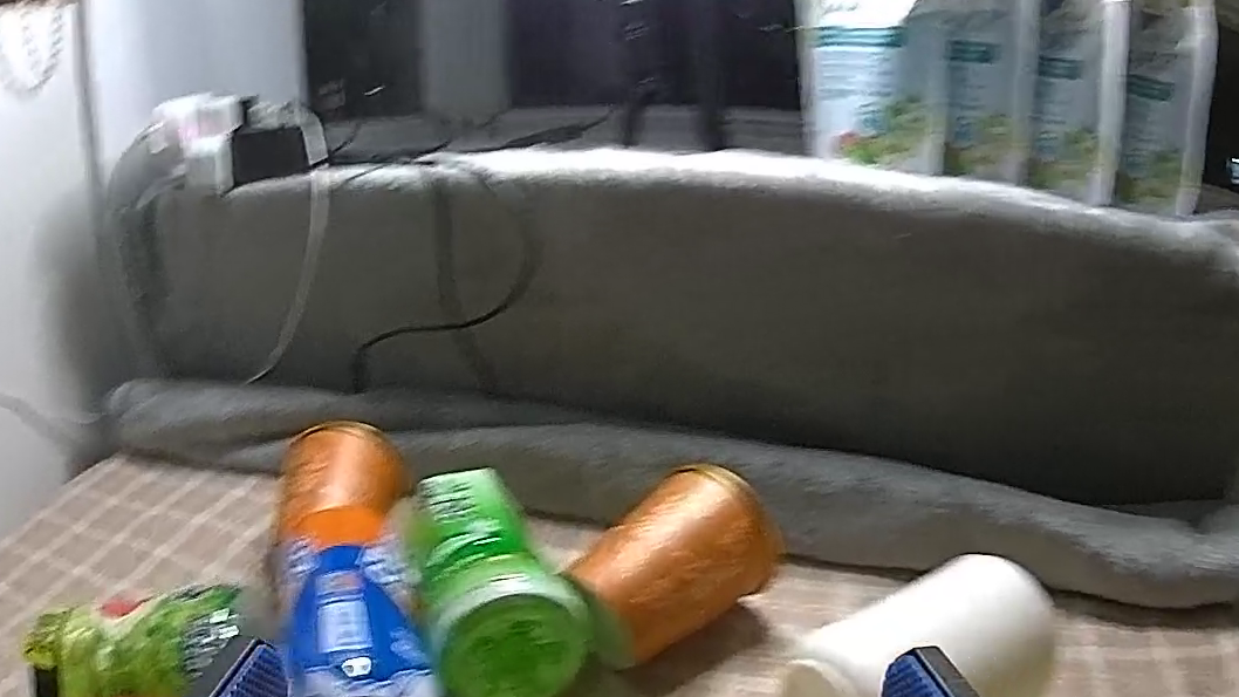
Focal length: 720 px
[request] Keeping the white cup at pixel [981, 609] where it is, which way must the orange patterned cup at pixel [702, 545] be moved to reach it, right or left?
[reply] right
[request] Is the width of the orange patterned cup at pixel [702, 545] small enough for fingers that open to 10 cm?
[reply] yes
